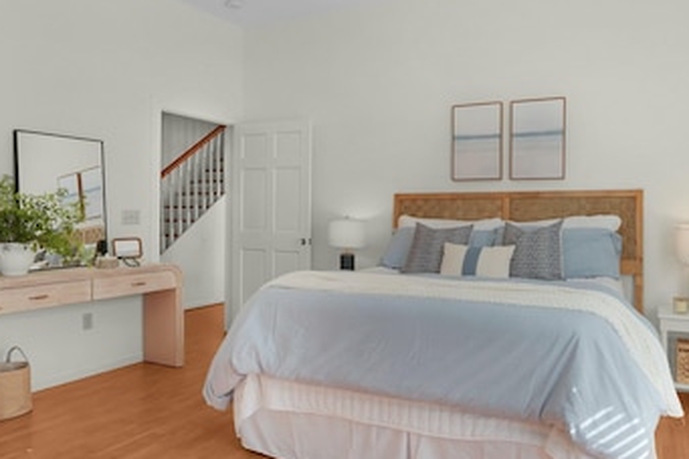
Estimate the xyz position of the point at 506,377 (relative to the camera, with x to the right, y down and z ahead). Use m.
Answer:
(0.63, 0.56, 2.19)

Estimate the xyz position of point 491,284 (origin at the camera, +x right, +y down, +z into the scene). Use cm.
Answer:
(75, 27, 287)

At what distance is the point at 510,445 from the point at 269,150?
12.6 ft

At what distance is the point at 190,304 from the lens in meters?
7.16

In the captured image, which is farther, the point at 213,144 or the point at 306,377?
the point at 213,144

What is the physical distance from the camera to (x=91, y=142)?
4348 millimetres

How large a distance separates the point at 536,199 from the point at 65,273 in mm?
3230

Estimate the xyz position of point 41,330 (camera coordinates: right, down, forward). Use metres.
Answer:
(-2.01, 0.67, 4.08)

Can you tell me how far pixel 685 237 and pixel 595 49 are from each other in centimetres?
152

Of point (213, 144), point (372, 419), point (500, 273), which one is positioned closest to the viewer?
point (372, 419)

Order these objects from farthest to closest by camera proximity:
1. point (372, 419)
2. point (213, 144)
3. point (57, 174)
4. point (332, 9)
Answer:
point (213, 144)
point (332, 9)
point (57, 174)
point (372, 419)

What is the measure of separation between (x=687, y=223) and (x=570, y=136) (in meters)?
1.00

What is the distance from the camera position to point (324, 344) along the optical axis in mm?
2629

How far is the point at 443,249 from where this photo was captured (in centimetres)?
382

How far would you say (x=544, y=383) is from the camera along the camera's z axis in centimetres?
212

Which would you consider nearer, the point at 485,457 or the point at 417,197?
the point at 485,457

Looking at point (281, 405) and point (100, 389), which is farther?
point (100, 389)

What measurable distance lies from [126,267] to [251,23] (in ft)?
8.84

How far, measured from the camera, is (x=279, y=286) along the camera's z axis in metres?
2.94

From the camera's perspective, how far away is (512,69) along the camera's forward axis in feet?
14.3

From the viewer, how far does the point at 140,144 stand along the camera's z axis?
4717 millimetres

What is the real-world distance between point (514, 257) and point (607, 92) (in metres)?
1.50

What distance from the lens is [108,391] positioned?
4.01 m
